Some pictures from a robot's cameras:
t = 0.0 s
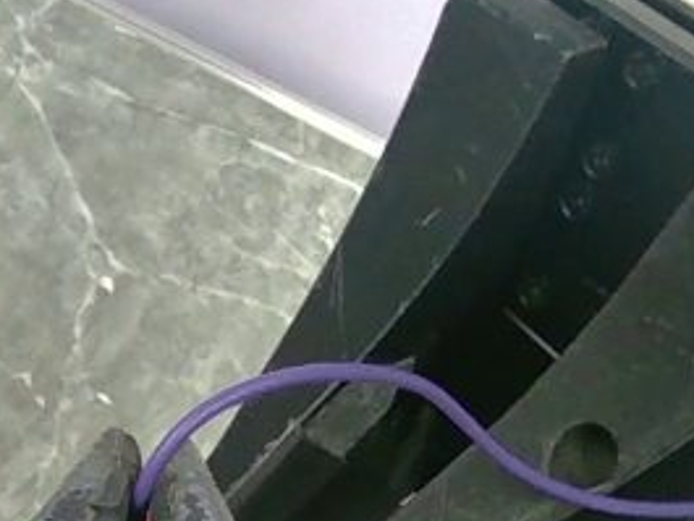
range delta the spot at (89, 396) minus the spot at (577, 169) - 38.9 centimetres.
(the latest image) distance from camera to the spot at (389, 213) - 16.9 centimetres.
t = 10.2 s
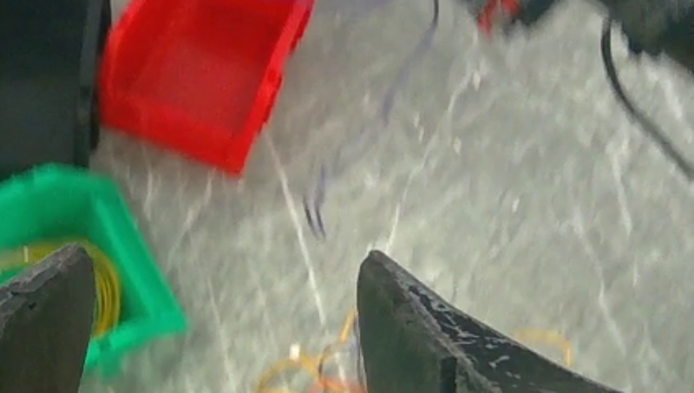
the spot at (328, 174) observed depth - 56.3 centimetres.
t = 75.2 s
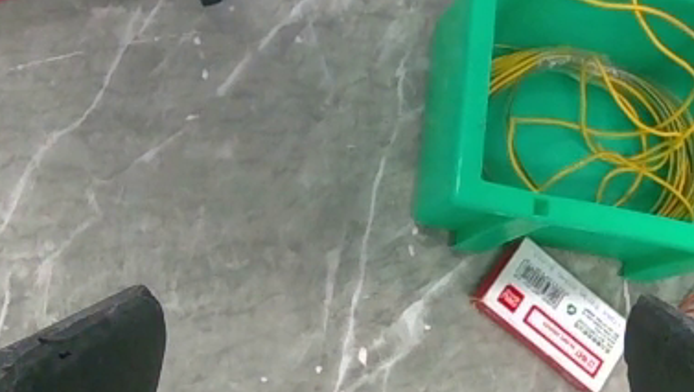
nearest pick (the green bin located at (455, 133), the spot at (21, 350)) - The spot at (21, 350).
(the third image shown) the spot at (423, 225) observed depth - 36.4 centimetres.
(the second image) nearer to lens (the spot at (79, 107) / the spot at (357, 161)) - The spot at (79, 107).
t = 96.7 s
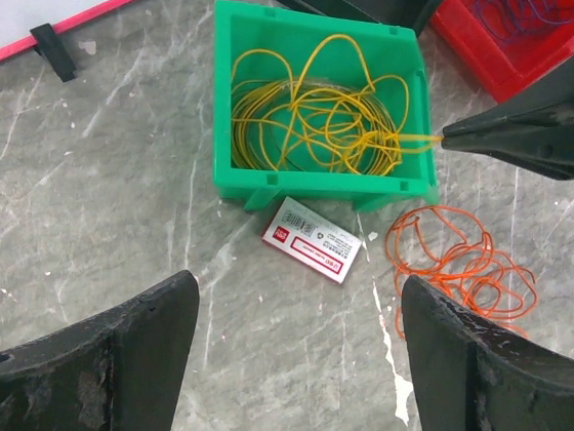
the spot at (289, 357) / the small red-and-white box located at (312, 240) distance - 8.9 centimetres.
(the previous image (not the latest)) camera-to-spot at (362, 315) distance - 34.7 centimetres.
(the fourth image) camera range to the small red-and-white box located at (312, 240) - 33.3 centimetres.
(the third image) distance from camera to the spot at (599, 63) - 38.6 centimetres.
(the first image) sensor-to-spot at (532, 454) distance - 15.3 centimetres.
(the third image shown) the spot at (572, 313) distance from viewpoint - 35.2 centimetres.
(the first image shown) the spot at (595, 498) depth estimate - 14.9 centimetres.
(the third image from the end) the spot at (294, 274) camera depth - 51.8 centimetres.
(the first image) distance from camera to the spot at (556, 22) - 16.2 centimetres.
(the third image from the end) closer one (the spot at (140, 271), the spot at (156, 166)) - The spot at (140, 271).
